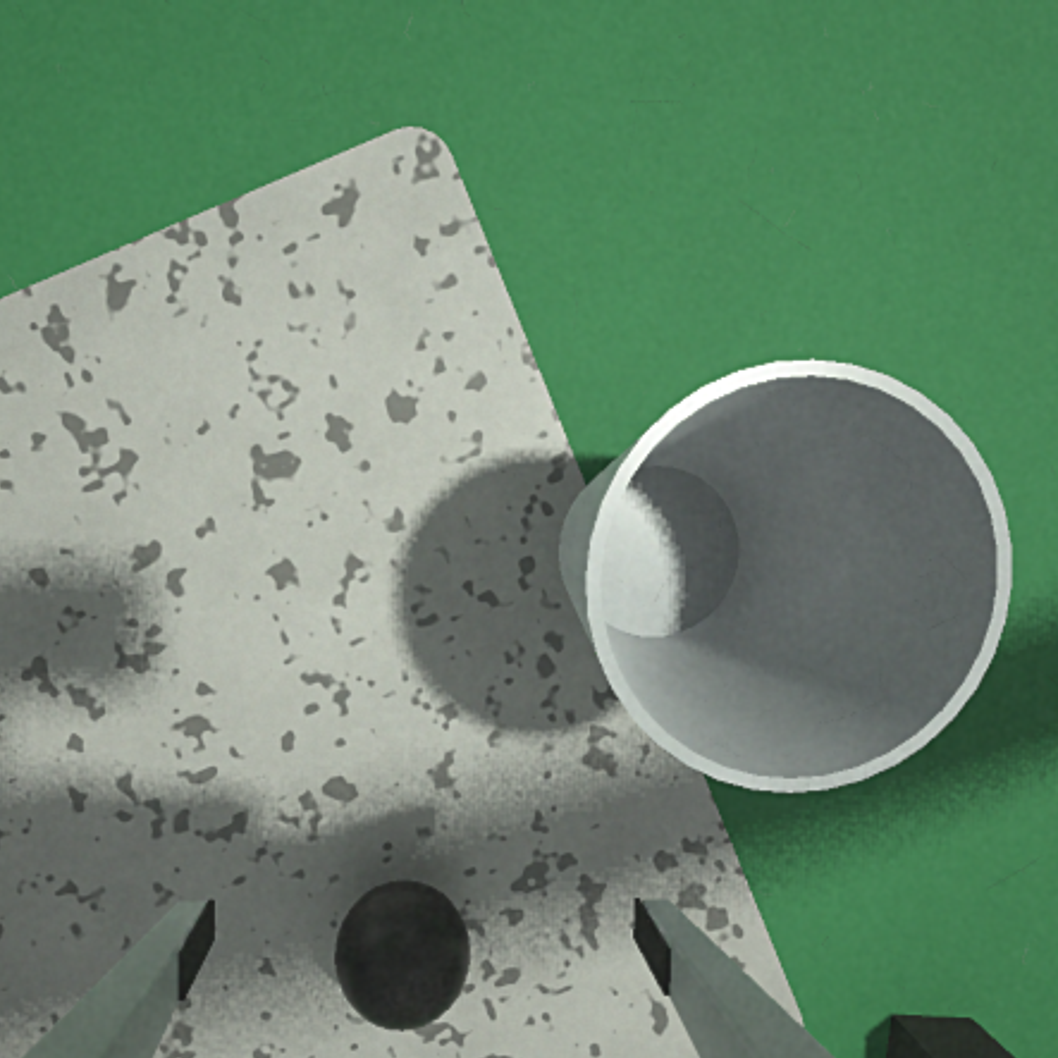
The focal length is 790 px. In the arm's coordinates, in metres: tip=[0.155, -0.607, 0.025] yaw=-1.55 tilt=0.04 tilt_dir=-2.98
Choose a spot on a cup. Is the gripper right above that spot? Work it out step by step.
Cup: pixel (794, 574)
Where the gripper would land: (420, 748)
Offset right in the image ≈ 0.108 m
Offset up in the image ≈ 0.063 m
Image right, in the arm's axes = (cos(yaw), sin(yaw)) = (cos(-1.55), sin(-1.55)) = (0.021, -1.000)
Image up, in the arm's axes = (-sin(yaw), cos(yaw)) = (1.000, 0.021)
Move = offset right × image right + offset up × image up = 0.108 × (0.021, -1.000) + 0.063 × (1.000, 0.021) = (0.065, -0.107) m
Goal = tip + move = (0.155, -0.607) + (0.065, -0.107) = (0.220, -0.714) m
Length of the move = √(0.065² + (-0.107)²) = 0.125 m
Lined up (within 0.02 m)? 0.125 ≥ 0.02, so no
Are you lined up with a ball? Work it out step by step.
Ball: pixel (402, 956)
Where the gripper would land: (420, 748)
Offset right in the image ≈ -0.006 m
Offset up in the image ≈ -0.049 m
Image right, in the arm's axes = (cos(yaw), sin(yaw)) = (cos(-1.55), sin(-1.55)) = (0.021, -1.000)
Image up, in the arm's axes = (-sin(yaw), cos(yaw)) = (1.000, 0.021)
Move = offset right × image right + offset up × image up = -0.006 × (0.021, -1.000) + (-0.049) × (1.000, 0.021) = (-0.049, 0.005) m
Goal = tip + move = (0.155, -0.607) + (-0.049, 0.005) = (0.106, -0.602) m
Length of the move = √((-0.049)² + 0.005²) = 0.049 m
Lined up (within 0.02 m)? 0.049 ≥ 0.02, so no
